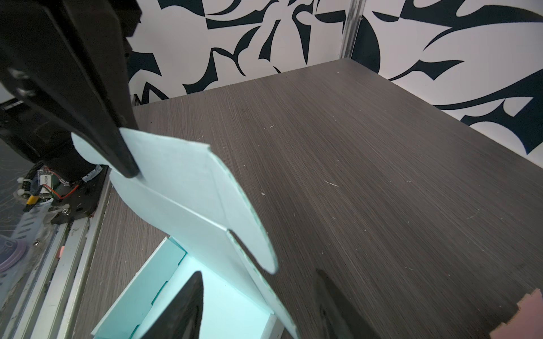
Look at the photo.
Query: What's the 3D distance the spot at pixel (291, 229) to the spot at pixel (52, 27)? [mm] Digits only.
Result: 270
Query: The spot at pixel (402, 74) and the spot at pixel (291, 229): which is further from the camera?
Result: spot at pixel (402, 74)
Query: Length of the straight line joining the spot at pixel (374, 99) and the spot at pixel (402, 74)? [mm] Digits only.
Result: 146
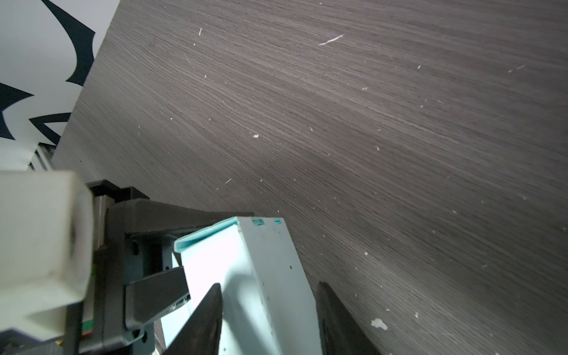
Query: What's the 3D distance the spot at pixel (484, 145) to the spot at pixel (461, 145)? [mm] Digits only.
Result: 13
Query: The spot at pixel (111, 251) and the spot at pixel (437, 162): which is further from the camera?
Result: spot at pixel (437, 162)
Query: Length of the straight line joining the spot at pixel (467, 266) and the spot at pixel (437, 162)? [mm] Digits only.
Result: 72
